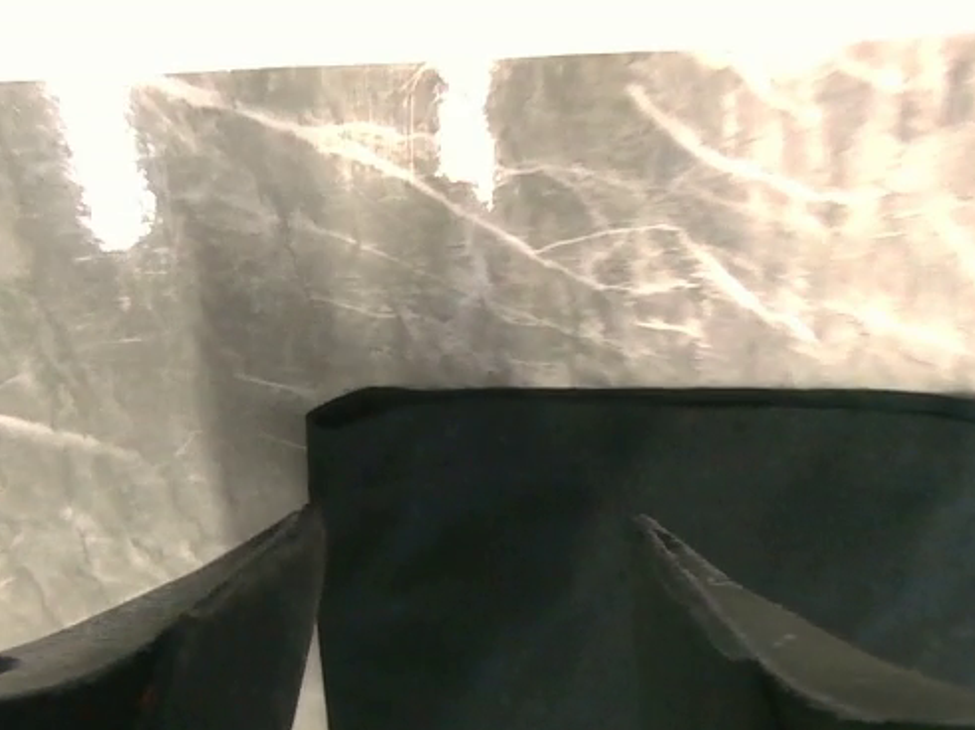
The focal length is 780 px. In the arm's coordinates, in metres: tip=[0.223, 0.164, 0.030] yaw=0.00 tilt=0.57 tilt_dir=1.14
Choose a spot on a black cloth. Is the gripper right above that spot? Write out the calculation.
Black cloth: pixel (956, 534)
Where the gripper would land: (449, 485)
Gap right in the picture ~ 0.136 m
Gap up in the picture ~ -0.026 m
Picture right, in the arm's axes = (cos(yaw), sin(yaw)) = (cos(0.00), sin(0.00)) = (1.000, 0.000)
Picture up, in the arm's axes = (-sin(yaw), cos(yaw)) = (0.000, 1.000)
Move = gap right * picture right + gap up * picture up = 0.136 * (1.000, 0.000) + (-0.026) * (0.000, 1.000) = (0.136, -0.026) m
Goal = tip + move = (0.223, 0.164) + (0.136, -0.026) = (0.359, 0.138) m
Length of the move = sqrt(0.136**2 + (-0.026)**2) = 0.138 m
Lined up (within 0.02 m)? 0.138 >= 0.02, so no
